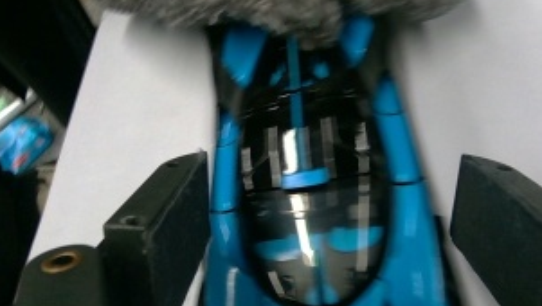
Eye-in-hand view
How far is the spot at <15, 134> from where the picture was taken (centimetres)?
About 118.0cm.

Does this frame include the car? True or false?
True.

